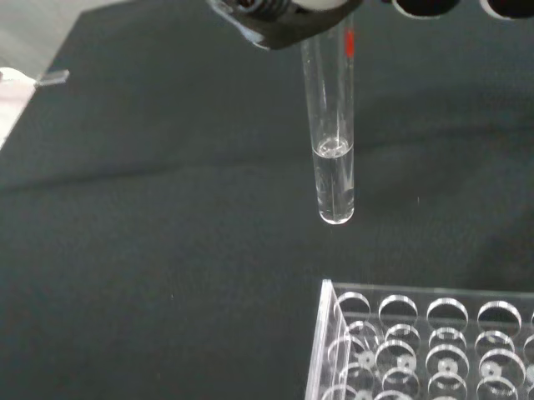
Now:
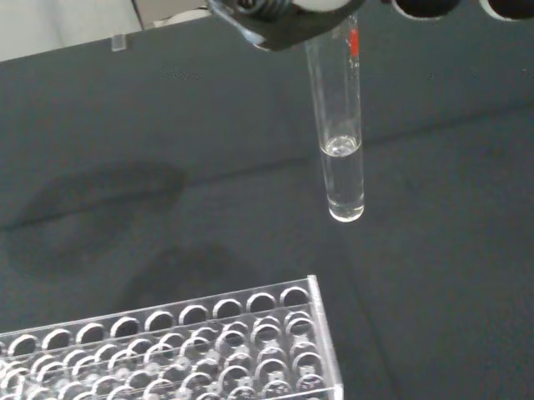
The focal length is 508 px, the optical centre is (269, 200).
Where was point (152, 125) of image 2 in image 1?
[494, 43]
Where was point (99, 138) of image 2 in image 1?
[423, 55]
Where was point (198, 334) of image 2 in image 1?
out of view
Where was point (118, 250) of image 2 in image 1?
[464, 197]
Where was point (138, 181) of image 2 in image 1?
[483, 112]
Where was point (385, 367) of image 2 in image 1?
out of view
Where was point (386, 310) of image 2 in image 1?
out of view
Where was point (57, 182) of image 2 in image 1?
[374, 104]
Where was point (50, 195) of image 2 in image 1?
[367, 118]
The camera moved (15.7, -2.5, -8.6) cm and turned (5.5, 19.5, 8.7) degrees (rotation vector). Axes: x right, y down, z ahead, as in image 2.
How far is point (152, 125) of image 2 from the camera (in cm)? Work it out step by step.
In image 1: (494, 43)
Lens distortion: small
Corrected for the turn = (494, 43) rotated by (-5.5, -19.5, -8.7) degrees = (286, 89)
Disparity in x = 286 - 152 = 134 px
Pixels from centre = 286 - 269 = 17 px
Depth = (focal length * move right - pixels from centre * move ahead) / disparity = (508 * 15.7 - 17 * (-8.6)) / 134 = (7975.6 - (-146.2)) / 134 = 8121.8 / 134 = 60.6 cm
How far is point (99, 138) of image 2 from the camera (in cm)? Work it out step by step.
In image 1: (423, 55)
Lens distortion: small
Corrected for the turn = (423, 55) rotated by (-5.5, -19.5, -8.7) degrees = (226, 103)
Disparity in x = 226 - 99 = 127 px
Pixels from centre = 226 - 269 = -43 px
Depth = (focal length * move right - pixels from centre * move ahead) / disparity = (508 * 15.7 - (-43) * (-8.6)) / 127 = (7975.6 - 369.8) / 127 = 7605.8 / 127 = 59.9 cm
